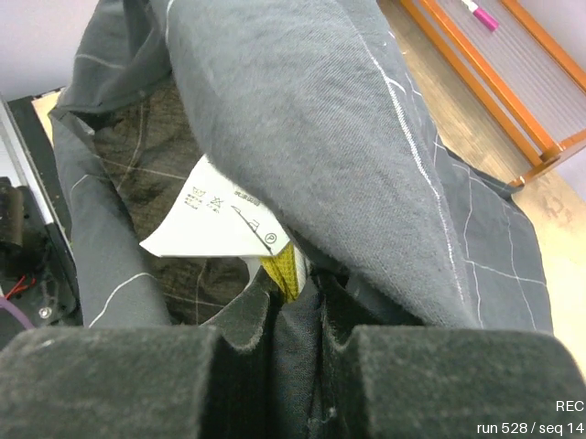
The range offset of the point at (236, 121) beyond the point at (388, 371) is 6.5 centimetres.
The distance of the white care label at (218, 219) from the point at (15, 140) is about 58.5 centimetres.
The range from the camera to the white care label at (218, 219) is 11.9 centimetres.
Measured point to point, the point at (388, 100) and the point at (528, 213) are 60.3 centimetres apart.
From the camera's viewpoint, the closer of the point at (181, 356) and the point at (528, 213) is the point at (181, 356).
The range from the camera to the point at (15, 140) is 53.0 centimetres.
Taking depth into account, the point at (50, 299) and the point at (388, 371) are 53.1 centimetres apart.
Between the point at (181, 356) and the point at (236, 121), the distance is 7.6 centimetres.
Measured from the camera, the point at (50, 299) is 44.7 centimetres away.
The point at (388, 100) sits 9.7 centimetres from the camera.
